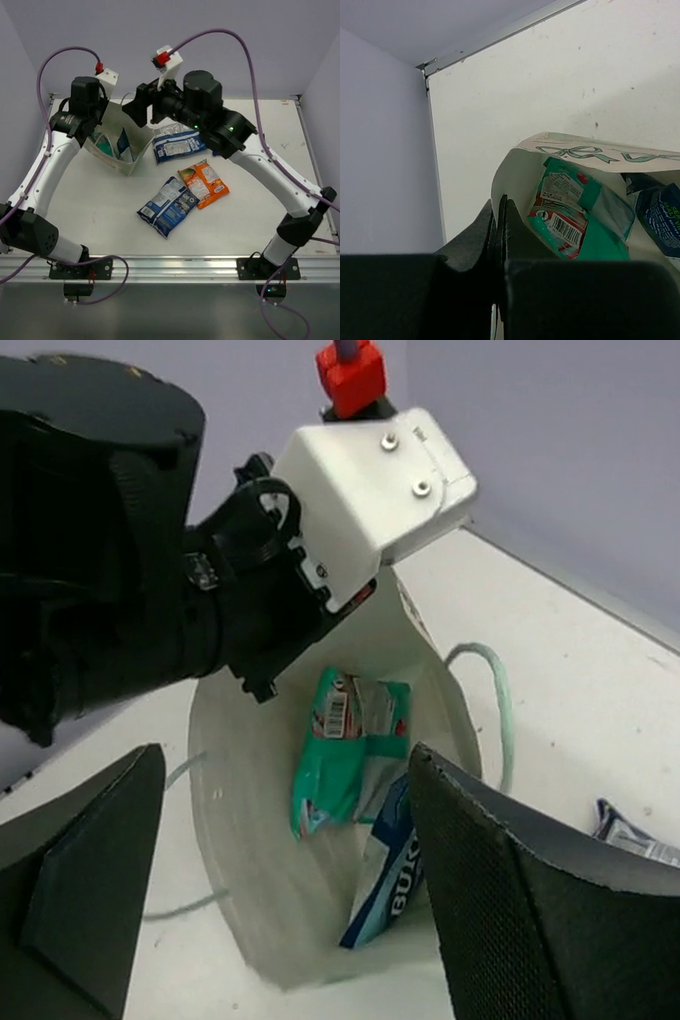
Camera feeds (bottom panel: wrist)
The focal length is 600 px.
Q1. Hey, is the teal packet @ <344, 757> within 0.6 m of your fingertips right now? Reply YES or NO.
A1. YES

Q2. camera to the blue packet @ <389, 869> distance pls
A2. approx. 0.396 m

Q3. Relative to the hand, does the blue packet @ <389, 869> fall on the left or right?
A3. right

